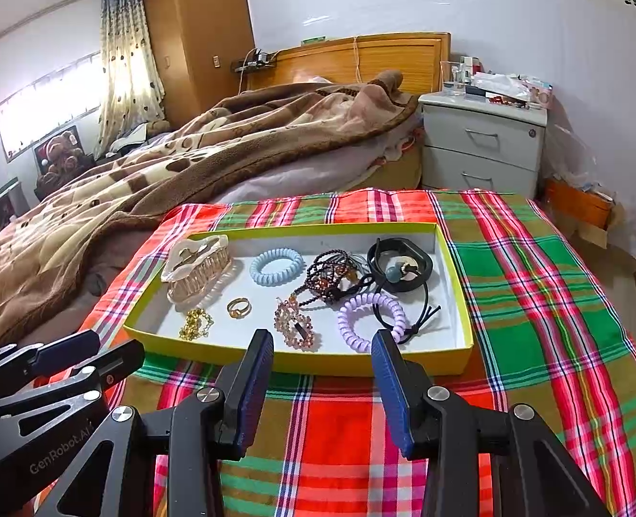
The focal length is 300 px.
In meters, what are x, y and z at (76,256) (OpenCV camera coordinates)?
(-0.478, -0.007, 0.440)

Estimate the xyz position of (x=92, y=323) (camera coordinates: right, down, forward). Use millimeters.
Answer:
(-261, 73, 263)

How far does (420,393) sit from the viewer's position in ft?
0.251

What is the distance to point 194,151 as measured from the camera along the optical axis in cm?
89.6

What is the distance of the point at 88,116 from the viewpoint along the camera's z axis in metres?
1.640

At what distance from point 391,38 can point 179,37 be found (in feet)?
4.645

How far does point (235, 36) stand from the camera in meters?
1.627

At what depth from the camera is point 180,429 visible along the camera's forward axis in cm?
6.0

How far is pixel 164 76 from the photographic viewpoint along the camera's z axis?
183.6 cm

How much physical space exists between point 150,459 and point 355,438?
133mm

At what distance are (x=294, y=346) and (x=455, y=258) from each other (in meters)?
0.182

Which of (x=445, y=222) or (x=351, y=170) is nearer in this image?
(x=445, y=222)

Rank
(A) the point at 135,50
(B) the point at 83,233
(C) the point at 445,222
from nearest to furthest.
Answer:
(C) the point at 445,222, (B) the point at 83,233, (A) the point at 135,50

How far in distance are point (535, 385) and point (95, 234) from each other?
25.40 inches

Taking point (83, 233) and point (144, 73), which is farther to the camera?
point (144, 73)

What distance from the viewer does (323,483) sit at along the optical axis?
13.7 cm

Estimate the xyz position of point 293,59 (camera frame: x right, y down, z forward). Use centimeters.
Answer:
(-14.9, -121.2, 149.7)

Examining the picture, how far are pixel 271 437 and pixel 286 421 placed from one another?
0.015 metres

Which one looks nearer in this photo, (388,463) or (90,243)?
(388,463)

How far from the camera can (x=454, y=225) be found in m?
0.323

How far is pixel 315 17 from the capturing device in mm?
1322

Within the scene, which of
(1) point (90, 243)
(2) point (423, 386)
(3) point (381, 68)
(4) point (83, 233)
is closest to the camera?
(2) point (423, 386)

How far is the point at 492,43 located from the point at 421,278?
1.256 metres
